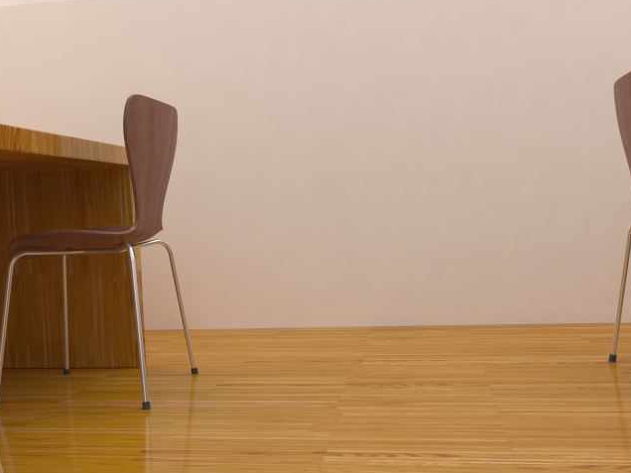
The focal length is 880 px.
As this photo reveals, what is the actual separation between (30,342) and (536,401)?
4.55 ft

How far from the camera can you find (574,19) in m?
2.96

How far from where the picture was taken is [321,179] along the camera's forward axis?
3.08m

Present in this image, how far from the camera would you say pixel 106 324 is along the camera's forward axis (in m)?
2.40

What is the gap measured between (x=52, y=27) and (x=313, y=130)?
3.39 ft

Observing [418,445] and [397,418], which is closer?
[418,445]

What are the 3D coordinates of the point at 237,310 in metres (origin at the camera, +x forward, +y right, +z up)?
(3.13, -0.28, -0.27)

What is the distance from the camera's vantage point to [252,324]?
313cm

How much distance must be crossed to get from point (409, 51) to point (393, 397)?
1.47m

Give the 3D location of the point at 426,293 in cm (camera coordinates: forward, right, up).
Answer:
(305, 38, -19)

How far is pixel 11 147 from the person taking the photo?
1.68m

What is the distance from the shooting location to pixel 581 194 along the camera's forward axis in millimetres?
2972

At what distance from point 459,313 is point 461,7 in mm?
1023

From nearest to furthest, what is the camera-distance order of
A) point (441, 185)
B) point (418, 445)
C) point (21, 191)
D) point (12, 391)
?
point (418, 445) → point (12, 391) → point (21, 191) → point (441, 185)

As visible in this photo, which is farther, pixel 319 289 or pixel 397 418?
pixel 319 289

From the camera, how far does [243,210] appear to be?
3115 millimetres

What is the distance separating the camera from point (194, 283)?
315 centimetres

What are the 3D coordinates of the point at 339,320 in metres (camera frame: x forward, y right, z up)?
(3.09, 0.08, -0.30)

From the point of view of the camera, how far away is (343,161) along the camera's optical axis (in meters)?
3.06

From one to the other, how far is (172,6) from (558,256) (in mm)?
1583

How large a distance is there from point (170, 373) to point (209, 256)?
0.89 meters

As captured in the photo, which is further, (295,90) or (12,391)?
(295,90)

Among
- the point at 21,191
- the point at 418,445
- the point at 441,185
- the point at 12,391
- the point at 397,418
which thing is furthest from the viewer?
the point at 441,185
